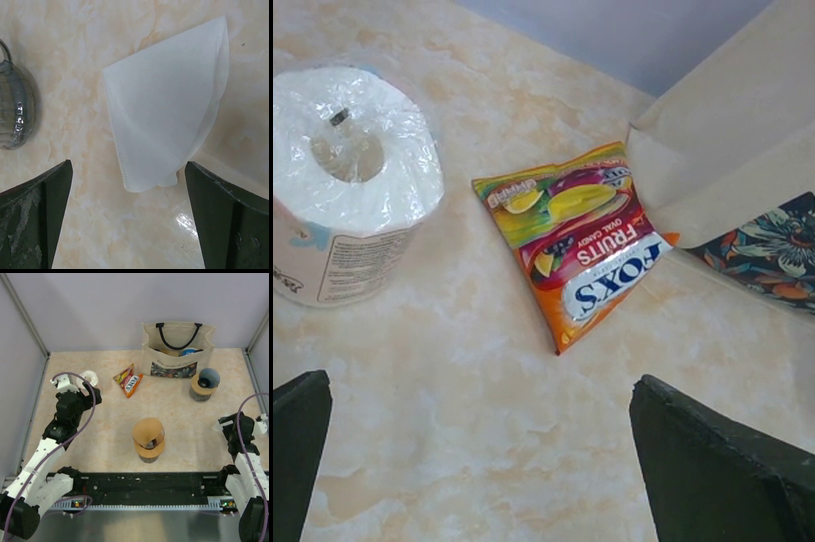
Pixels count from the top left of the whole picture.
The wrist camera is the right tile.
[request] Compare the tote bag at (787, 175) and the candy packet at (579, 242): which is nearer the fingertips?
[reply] candy packet
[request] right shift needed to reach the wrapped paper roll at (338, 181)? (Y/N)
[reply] N.
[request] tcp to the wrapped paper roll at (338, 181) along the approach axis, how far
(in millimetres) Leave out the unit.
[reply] 143
